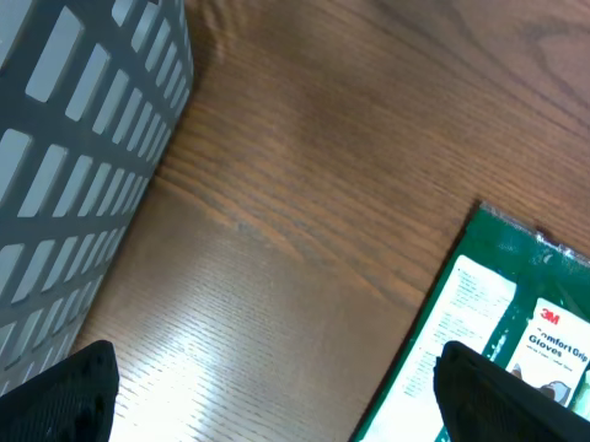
The estimated depth of the point at 409,133 from the camera is 0.33 metres.
The estimated depth of the point at 371,317 from the camera is 0.33 metres.
The estimated depth of the point at 459,236 from the camera is 0.33 metres.
The estimated depth of the point at 118,38 from the camera is 0.14 metres.
The estimated depth of the point at 382,134 from the camera is 0.33 metres.
The estimated depth of the point at 258,279 from the camera is 0.32 metres.
